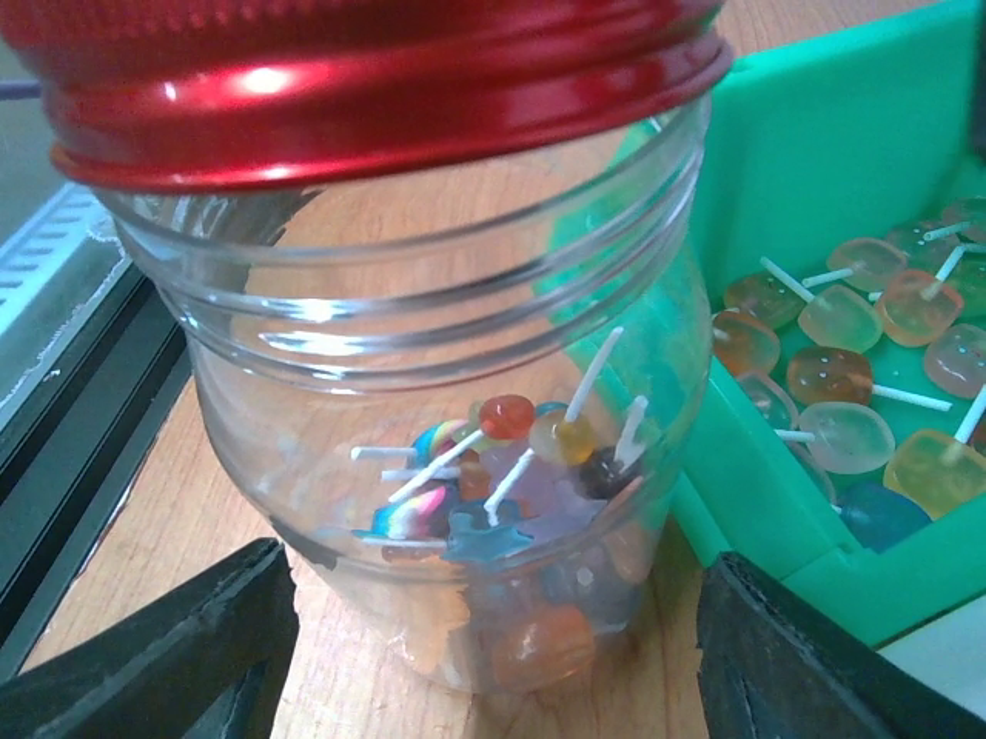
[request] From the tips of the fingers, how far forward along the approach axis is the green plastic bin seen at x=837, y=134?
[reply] 103 mm
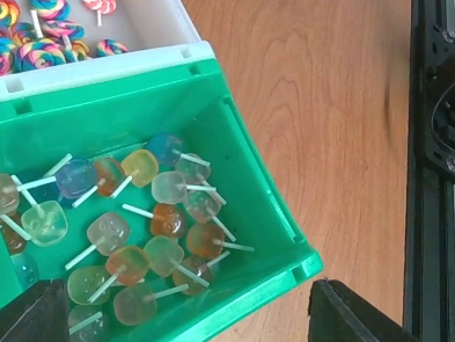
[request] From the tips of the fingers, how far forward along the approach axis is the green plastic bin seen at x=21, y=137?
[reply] 109 mm
